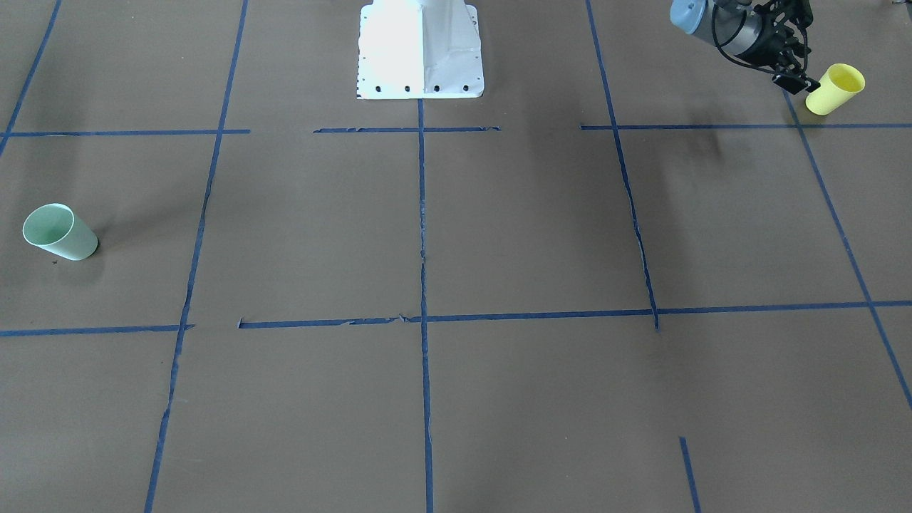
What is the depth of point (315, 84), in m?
1.033
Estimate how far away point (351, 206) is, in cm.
91.7
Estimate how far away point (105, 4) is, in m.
1.098
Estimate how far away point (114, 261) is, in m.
0.852
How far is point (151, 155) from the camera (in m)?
0.946
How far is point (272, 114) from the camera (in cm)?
100.2
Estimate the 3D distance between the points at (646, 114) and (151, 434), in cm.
107.8
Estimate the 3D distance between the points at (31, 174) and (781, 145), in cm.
147.1
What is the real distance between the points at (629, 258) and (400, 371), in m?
0.457
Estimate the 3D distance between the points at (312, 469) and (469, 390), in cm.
26.3
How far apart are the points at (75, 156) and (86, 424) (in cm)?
51.0
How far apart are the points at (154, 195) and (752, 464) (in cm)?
112.1
